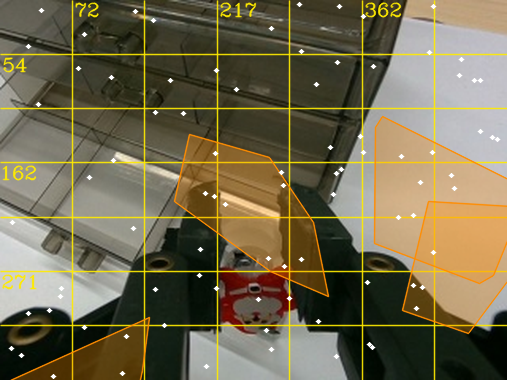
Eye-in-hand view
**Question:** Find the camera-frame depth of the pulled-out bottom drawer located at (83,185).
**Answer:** About 21.1 centimeters

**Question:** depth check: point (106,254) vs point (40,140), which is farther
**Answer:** Point (40,140)

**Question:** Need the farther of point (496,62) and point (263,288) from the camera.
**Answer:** Point (496,62)

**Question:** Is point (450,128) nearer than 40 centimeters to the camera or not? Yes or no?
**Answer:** Yes

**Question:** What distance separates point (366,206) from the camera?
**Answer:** About 20.6 centimeters

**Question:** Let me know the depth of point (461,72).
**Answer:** About 26.0 centimeters

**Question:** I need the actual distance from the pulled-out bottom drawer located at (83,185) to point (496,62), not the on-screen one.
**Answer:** About 30.2 centimeters

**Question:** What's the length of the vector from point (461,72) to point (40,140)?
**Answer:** About 30.5 centimeters

